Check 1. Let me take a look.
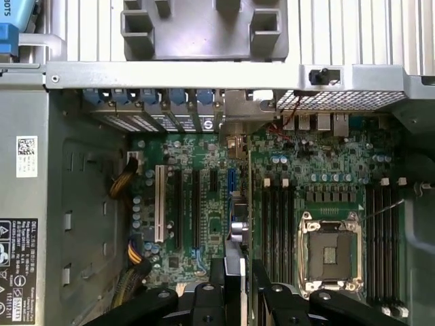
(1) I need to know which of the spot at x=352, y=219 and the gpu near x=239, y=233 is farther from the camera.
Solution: spot at x=352, y=219
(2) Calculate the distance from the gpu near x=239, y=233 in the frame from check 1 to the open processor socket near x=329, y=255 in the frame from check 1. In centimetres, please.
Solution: 22.2
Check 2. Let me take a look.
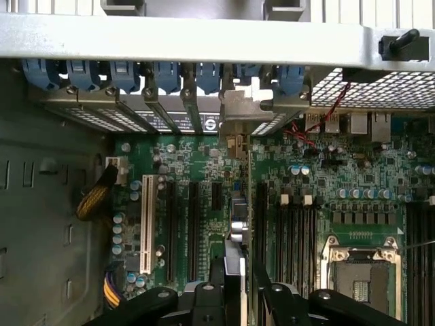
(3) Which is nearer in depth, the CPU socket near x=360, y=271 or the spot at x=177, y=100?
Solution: spot at x=177, y=100
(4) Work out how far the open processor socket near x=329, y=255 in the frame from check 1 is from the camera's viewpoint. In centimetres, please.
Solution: 31.0
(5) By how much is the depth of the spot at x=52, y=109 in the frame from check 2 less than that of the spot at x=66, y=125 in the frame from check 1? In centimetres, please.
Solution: 3.4
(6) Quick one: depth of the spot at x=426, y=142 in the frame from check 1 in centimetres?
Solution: 27.7
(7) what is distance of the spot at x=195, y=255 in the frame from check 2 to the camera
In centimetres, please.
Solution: 24.2
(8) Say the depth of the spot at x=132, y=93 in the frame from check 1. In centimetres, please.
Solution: 20.0
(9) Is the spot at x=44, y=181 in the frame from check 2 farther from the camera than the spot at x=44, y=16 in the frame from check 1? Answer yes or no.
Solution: no
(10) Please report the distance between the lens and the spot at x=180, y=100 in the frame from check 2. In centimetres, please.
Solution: 14.9
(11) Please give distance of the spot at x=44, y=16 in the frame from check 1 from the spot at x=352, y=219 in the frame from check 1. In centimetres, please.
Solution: 45.5
